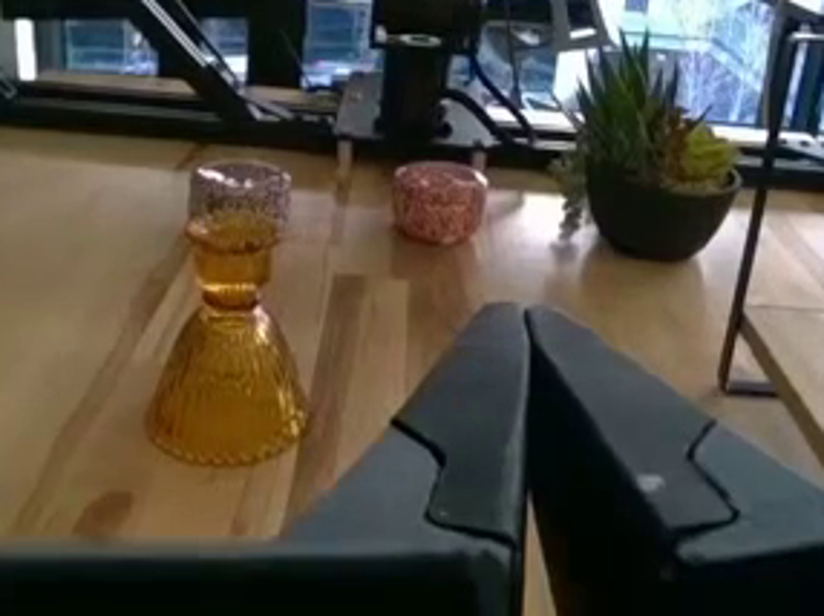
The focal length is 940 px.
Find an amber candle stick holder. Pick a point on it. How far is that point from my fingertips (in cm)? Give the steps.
Where the fingertips would meet: at (534, 340), depth ≈ 10.9 cm
Amber candle stick holder: at (229, 413), depth ≈ 38.4 cm
Forward = object depth - fingertip depth = 38.4 - 10.9 = 27.5 cm
Right of the fingertips ≈ -9.9 cm
Down from the fingertips ≈ 7.7 cm
Straight-line distance = √(forward² + right² + down²) = √(27.5² + (-9.9)² + 7.7²) = 30.2 cm
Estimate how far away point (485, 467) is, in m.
0.067
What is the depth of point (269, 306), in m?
0.514
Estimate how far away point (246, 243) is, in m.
0.381
